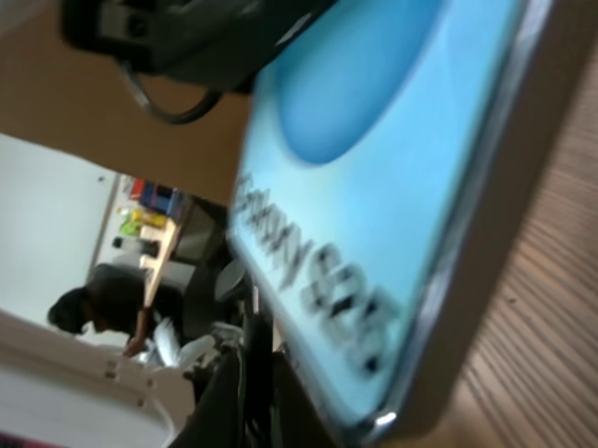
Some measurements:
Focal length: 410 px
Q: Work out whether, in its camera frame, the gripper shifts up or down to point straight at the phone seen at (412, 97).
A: Up, in the camera frame.
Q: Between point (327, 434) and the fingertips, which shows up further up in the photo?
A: In the photo, the fingertips appear further up.
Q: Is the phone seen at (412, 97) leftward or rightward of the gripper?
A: Right!
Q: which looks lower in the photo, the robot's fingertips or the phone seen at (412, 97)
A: The robot's fingertips are lower in the photo.
